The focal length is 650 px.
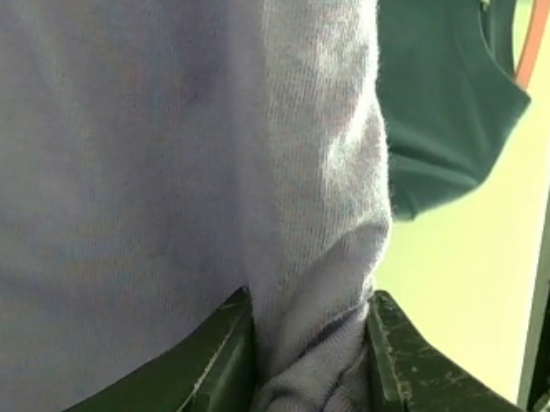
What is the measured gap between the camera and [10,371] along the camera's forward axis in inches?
6.37

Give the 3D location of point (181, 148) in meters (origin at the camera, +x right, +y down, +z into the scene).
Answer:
(-0.020, -0.012, 0.144)

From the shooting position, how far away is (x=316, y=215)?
0.371 feet

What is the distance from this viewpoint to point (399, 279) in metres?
0.816

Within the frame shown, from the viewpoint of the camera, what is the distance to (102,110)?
151mm

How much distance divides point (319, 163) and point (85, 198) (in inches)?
2.55

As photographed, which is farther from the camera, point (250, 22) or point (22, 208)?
point (22, 208)

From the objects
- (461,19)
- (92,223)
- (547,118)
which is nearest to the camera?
(92,223)

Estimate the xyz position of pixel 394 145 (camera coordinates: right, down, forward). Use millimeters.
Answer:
(106, -53, 568)

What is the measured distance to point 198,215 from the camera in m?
0.144

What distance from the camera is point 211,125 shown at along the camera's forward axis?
0.140 metres

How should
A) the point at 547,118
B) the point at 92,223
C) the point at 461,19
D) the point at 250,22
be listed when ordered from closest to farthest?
the point at 250,22
the point at 92,223
the point at 461,19
the point at 547,118

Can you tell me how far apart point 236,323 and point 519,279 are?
780mm

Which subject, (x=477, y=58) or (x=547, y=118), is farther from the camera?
(x=547, y=118)

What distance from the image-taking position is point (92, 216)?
15.2cm

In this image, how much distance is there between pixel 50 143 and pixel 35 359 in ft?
0.170

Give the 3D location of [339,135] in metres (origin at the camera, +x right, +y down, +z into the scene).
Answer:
(0.011, -0.012, 0.114)

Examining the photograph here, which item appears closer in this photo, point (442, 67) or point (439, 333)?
point (442, 67)

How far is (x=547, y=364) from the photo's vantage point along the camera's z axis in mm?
3891

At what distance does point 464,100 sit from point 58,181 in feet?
1.618

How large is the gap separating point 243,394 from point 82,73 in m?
0.085

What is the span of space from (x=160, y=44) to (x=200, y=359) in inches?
2.97

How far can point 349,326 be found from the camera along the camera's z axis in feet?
0.372
